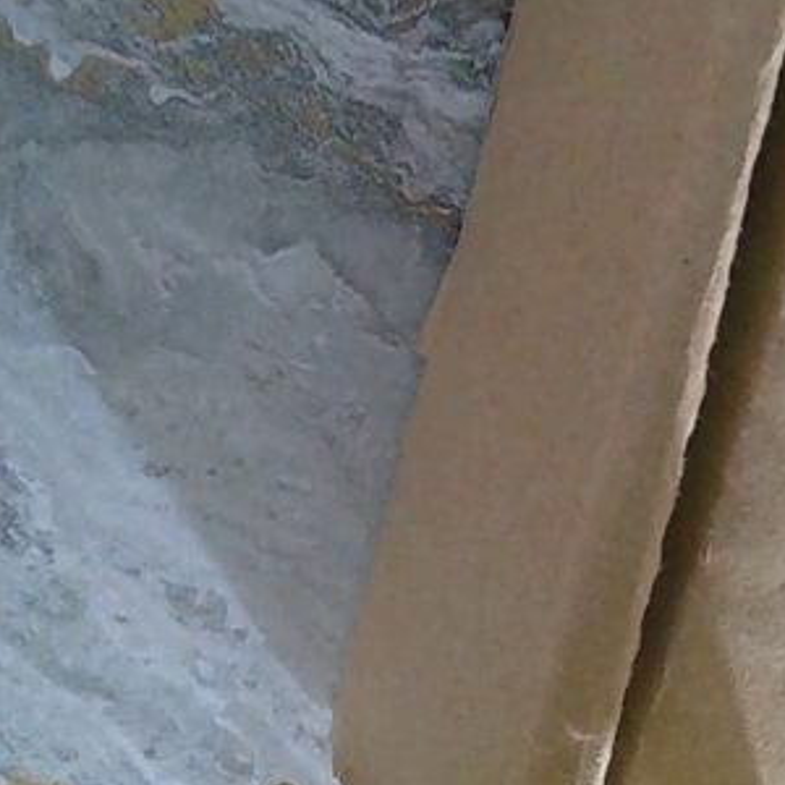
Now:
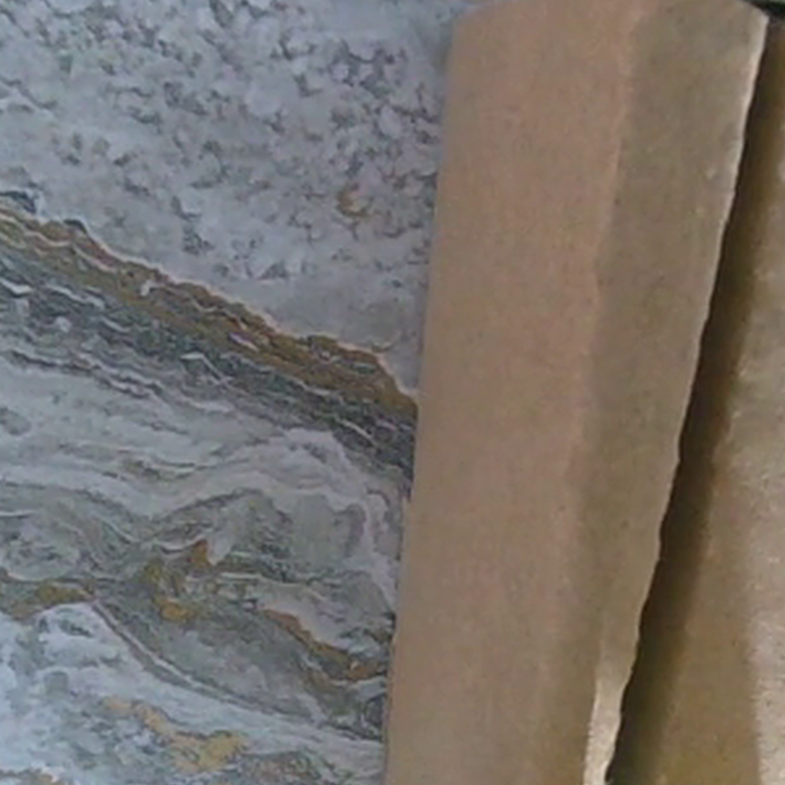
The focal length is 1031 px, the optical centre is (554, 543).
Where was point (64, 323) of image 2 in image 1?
out of view
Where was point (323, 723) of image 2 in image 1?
out of view
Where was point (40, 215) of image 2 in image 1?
out of view
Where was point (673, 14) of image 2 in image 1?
out of view
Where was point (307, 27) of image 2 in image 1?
out of view
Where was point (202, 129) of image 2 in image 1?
out of view
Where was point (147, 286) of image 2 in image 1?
out of view
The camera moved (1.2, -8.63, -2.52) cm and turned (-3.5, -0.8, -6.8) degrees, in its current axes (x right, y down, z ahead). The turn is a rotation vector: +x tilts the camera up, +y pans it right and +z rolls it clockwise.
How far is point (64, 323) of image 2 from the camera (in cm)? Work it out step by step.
In image 1: out of view, so can't triangulate
Estimated depth ~ 9.9 cm
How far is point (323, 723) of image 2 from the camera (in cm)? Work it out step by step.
In image 1: out of view, so can't triangulate
Estimated depth ~ 12.5 cm
